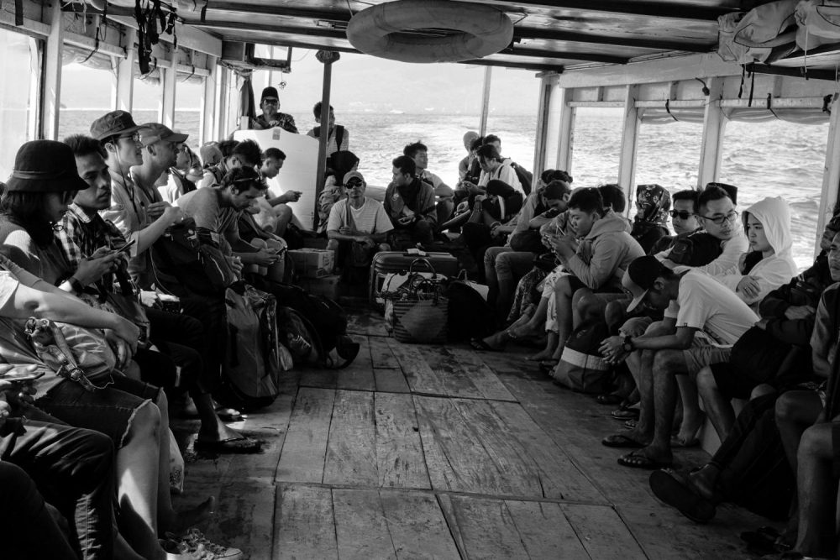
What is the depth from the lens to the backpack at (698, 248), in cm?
549.6
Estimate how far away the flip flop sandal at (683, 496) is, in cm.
351.8
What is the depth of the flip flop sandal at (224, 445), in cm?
391.2
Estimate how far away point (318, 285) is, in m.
7.441
